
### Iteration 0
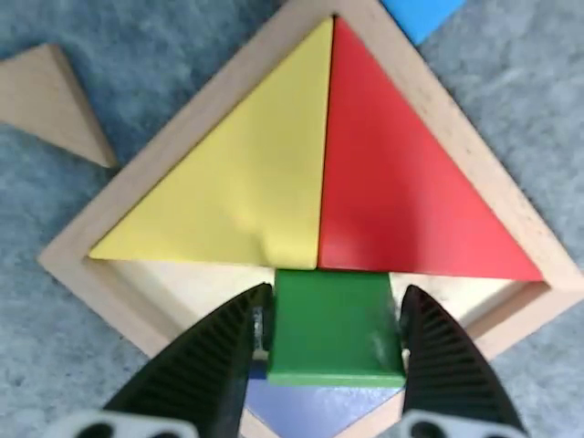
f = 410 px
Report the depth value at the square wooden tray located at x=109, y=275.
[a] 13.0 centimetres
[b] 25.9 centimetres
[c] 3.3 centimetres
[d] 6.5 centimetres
[a]
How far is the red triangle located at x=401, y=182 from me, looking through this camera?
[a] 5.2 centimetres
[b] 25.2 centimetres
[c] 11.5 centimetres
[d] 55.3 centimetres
[c]
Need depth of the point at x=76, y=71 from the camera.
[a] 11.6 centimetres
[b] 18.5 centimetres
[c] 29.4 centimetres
[a]

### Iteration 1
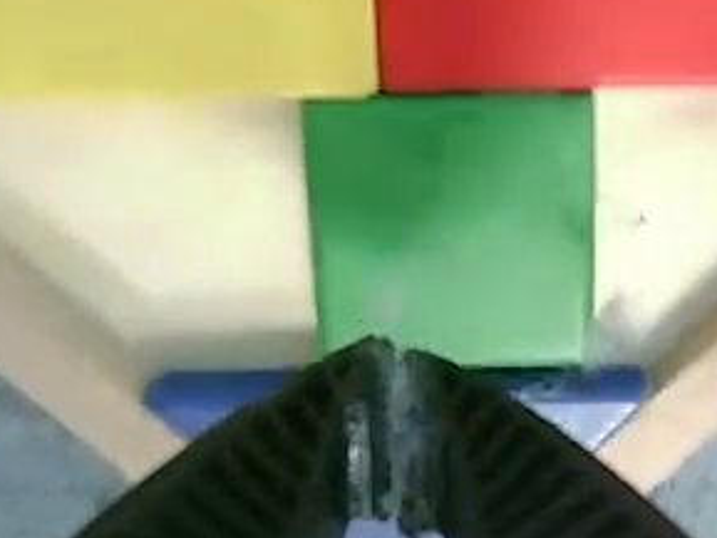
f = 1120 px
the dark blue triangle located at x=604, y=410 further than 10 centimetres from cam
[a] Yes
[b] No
[a]
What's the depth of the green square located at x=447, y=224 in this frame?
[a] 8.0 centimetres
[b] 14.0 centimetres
[b]

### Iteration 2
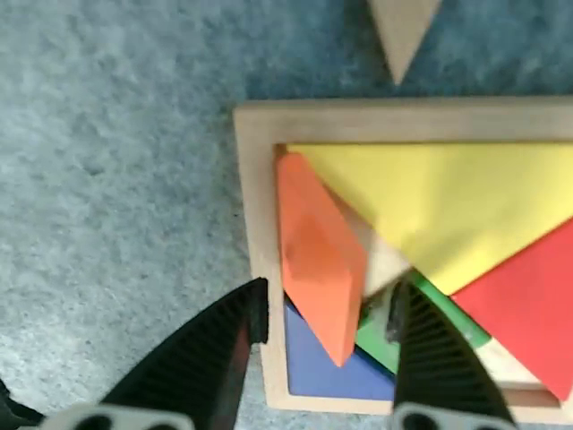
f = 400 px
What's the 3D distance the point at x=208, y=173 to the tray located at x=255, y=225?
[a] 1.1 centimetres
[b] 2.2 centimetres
[b]

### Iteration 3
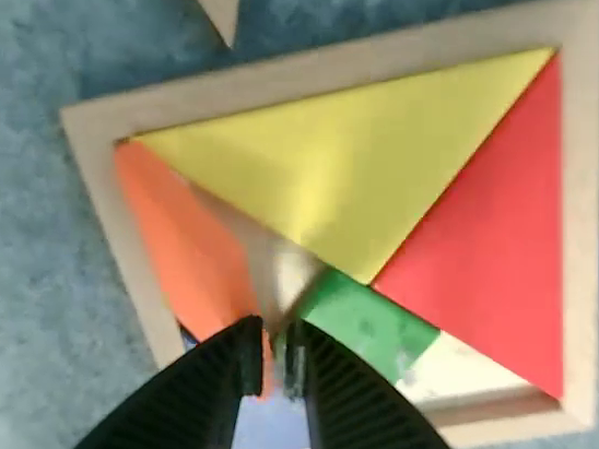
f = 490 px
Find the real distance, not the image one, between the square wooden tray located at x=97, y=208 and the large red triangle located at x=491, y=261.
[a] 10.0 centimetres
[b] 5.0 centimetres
[a]

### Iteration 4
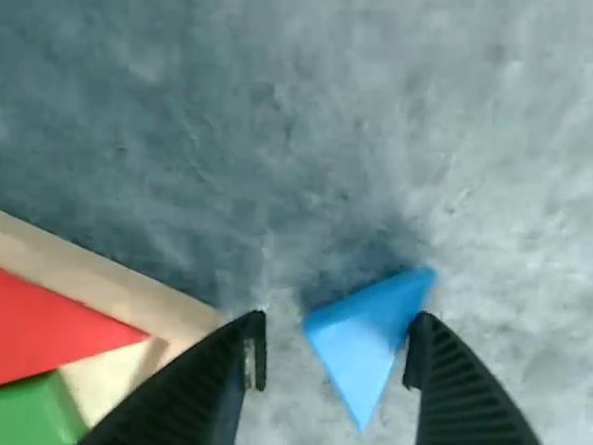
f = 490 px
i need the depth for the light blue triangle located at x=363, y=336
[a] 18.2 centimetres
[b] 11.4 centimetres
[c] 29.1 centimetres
[b]

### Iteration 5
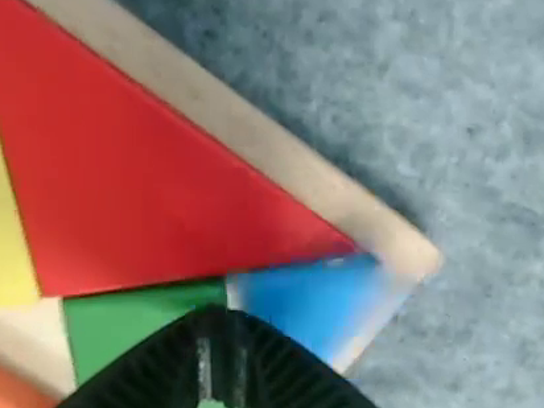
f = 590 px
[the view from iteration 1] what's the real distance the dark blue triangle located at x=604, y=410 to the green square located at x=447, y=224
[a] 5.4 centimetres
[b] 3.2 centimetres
[b]
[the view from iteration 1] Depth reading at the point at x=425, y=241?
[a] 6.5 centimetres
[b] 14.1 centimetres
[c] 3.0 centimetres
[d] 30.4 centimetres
[b]
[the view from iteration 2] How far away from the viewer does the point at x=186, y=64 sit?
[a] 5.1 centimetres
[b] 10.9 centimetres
[b]
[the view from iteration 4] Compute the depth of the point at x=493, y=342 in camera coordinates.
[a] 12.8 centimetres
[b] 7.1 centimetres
[a]
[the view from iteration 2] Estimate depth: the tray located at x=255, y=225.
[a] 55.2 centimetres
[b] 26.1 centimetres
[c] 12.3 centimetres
[c]
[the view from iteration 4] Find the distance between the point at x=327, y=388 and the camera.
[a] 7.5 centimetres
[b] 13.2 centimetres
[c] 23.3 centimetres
[b]
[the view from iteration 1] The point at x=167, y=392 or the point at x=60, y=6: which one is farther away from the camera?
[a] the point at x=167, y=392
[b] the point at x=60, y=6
[a]
